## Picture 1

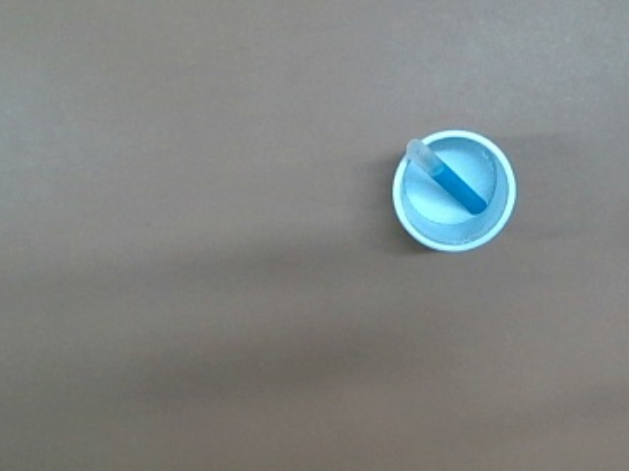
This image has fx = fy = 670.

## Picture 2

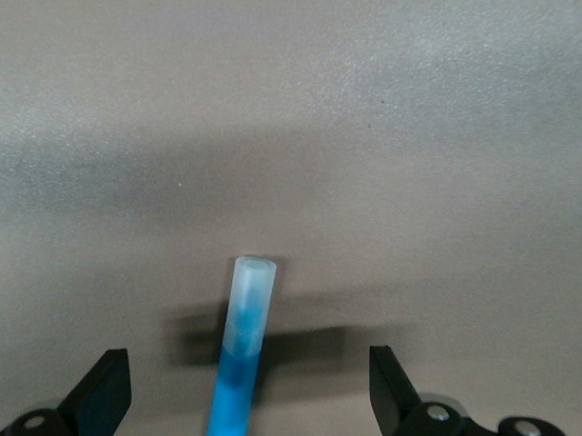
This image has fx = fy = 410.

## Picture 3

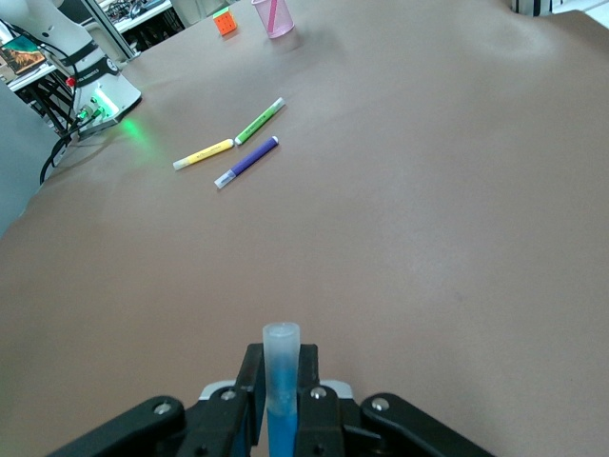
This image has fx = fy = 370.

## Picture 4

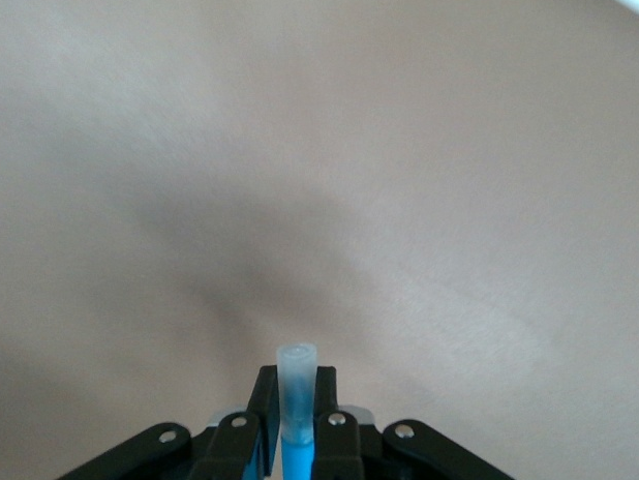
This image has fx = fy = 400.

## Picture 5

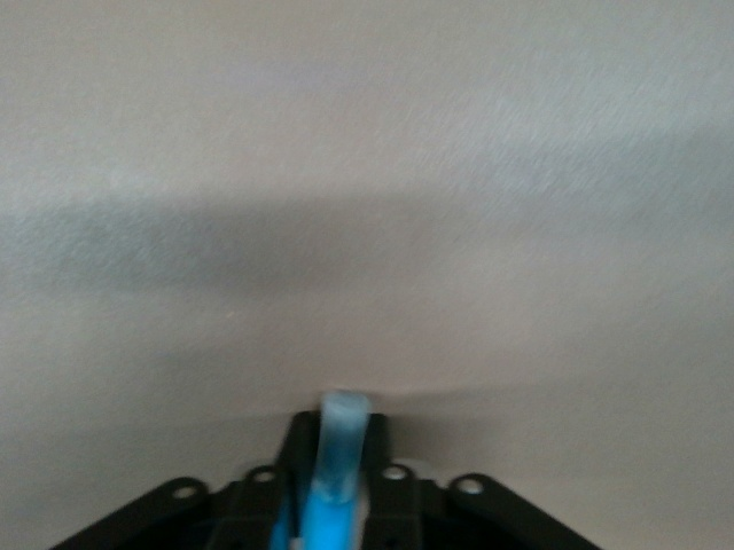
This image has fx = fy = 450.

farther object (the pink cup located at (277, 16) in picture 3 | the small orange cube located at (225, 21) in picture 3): the small orange cube
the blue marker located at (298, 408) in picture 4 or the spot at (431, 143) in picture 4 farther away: the spot at (431, 143) in picture 4
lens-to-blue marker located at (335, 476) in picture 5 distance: 14.0 centimeters
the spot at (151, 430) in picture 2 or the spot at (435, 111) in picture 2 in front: the spot at (435, 111) in picture 2
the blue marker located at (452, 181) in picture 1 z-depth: 55.5 centimeters
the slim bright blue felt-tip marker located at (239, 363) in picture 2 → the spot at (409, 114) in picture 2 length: 11.0 centimeters
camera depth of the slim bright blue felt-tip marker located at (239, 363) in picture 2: 15.2 centimeters
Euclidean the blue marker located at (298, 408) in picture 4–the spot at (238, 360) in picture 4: 13.9 centimeters
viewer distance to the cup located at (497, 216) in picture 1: 50.0 centimeters
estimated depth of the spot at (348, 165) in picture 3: 53.2 centimeters
